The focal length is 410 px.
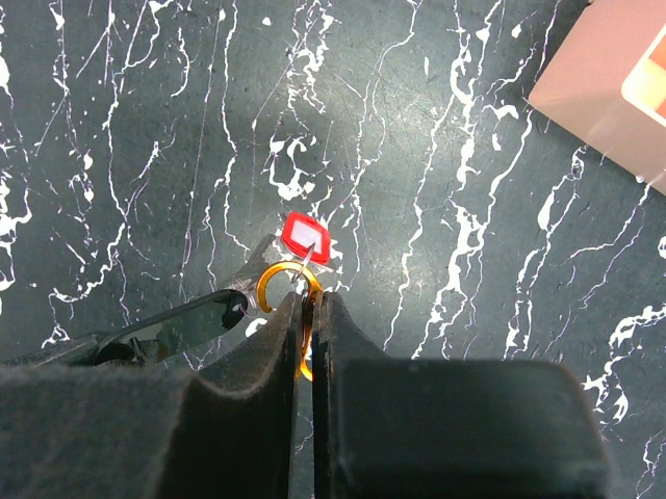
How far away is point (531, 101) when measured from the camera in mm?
264

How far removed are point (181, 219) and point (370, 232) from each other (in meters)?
0.132

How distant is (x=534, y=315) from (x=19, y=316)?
1.271 feet

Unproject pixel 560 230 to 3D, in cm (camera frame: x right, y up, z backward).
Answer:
(16.5, 1.7, -29.5)

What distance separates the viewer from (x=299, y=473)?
1.149 feet

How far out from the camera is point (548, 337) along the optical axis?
32.2 centimetres

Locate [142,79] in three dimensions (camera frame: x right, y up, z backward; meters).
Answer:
(-0.120, 0.109, -0.253)

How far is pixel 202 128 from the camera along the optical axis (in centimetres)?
26.4

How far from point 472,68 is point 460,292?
15.5cm

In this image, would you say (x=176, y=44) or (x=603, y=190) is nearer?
(x=176, y=44)

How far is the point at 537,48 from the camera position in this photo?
0.257 m

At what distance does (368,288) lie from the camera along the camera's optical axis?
303 mm

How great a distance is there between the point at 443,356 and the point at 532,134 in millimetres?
175

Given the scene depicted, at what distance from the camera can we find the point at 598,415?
0.349 m

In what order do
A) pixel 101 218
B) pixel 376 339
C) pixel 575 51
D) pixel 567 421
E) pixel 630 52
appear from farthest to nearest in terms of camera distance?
pixel 376 339
pixel 101 218
pixel 575 51
pixel 630 52
pixel 567 421

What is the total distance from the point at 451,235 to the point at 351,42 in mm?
145

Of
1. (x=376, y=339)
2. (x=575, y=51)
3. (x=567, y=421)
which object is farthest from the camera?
(x=376, y=339)

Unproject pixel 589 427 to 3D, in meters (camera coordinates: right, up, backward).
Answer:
(0.023, -0.015, -0.036)

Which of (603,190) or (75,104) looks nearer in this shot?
(75,104)

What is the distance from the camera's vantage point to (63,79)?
0.251 m

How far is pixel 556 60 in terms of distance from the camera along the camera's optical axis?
9.99 inches

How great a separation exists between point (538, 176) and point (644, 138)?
7.2cm

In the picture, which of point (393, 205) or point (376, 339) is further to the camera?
point (376, 339)
